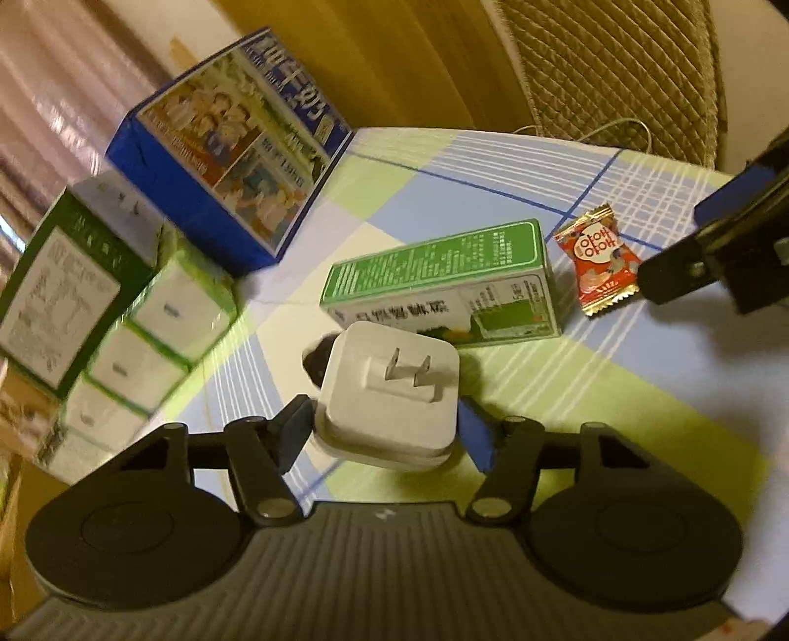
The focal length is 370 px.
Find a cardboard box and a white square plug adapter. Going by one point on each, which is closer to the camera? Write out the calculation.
Cardboard box: at (234, 148), depth ≈ 34.7 cm
White square plug adapter: at (387, 401), depth ≈ 13.7 cm
Compare the depths: 13.7 < 34.7
Answer: white square plug adapter
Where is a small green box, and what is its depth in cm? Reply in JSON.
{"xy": [483, 286], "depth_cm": 15.5}
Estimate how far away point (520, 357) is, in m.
0.176
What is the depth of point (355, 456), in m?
0.134
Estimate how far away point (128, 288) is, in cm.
29.7
